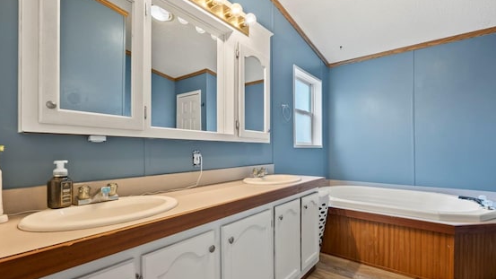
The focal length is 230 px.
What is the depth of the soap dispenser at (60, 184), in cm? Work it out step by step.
Endpoints: (60, 160), (60, 208)
Actual span ~ 19.8 cm
Apparent span = 208 - 160 = 48 px
Depth = focal length * actual span / apparent span = 230 * 19.8 / 48 = 94.9 cm
